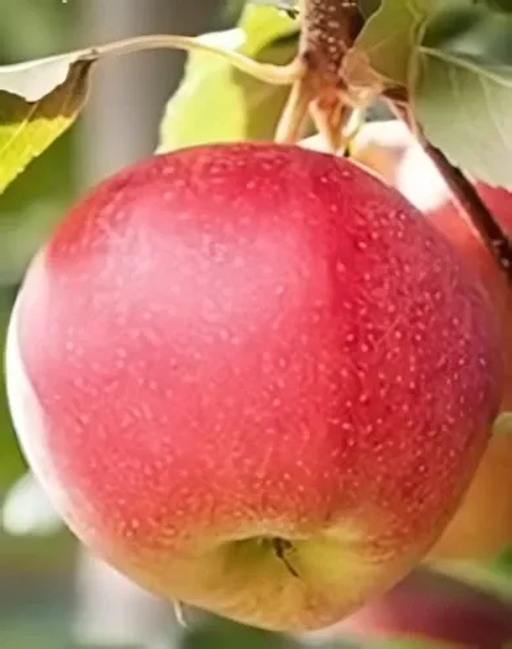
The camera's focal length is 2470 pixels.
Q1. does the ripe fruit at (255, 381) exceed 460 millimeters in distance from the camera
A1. nope

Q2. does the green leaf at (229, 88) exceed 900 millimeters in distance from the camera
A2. nope

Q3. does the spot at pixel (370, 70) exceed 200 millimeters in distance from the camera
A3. yep

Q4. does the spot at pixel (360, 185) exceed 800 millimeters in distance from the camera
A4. nope

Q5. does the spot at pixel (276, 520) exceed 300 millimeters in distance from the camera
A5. yep

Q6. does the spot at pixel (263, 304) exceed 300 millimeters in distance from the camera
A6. yep

